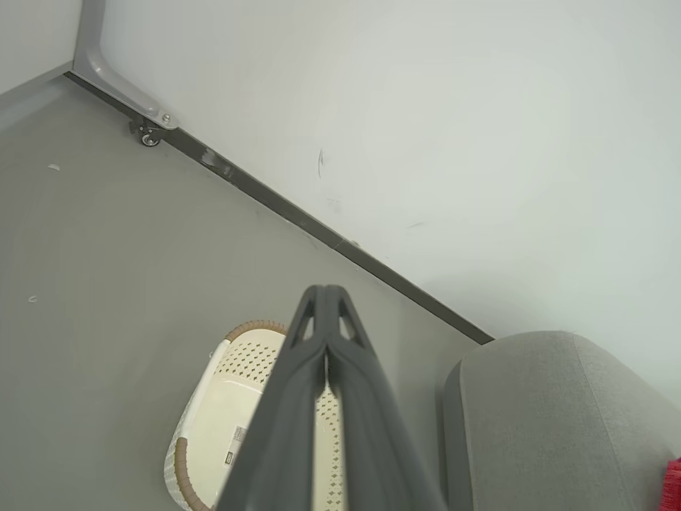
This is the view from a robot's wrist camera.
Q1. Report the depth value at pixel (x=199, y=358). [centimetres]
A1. Depth: 55.9 centimetres.

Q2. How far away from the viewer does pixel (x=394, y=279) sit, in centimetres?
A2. Maybe 99.7 centimetres.

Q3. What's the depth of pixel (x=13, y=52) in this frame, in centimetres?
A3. Roughly 50.0 centimetres.

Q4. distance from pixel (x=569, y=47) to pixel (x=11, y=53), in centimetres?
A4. Estimated: 90.4 centimetres.

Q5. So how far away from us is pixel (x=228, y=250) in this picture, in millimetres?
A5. 732 millimetres or so.

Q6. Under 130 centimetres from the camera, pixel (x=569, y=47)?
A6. yes

